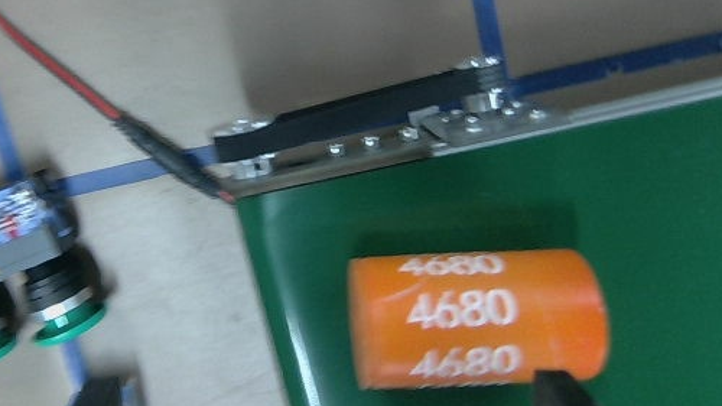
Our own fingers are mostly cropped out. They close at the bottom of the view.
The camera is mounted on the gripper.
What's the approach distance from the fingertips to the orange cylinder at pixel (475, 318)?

7.5 cm

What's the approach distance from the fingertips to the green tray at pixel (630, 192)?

9.9 cm

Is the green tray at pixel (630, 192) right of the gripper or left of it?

Right

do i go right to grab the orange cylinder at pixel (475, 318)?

Yes

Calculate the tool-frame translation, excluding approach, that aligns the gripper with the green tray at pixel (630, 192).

Right: 12.4 cm / up: 3.0 cm

